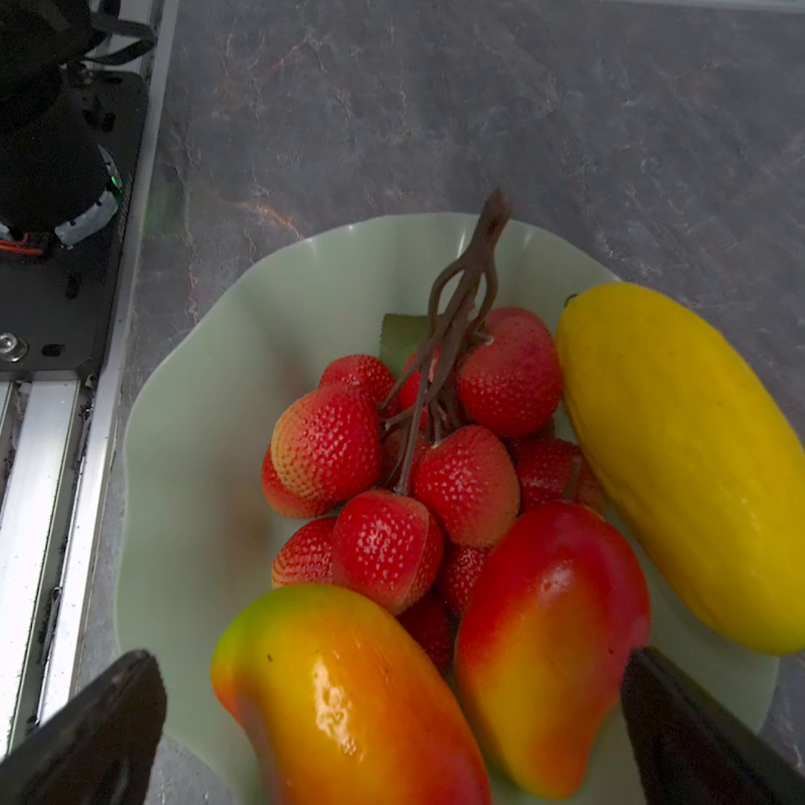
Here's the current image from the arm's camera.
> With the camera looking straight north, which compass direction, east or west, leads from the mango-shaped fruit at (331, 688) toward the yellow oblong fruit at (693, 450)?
east
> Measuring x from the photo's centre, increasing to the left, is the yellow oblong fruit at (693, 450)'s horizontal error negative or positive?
negative
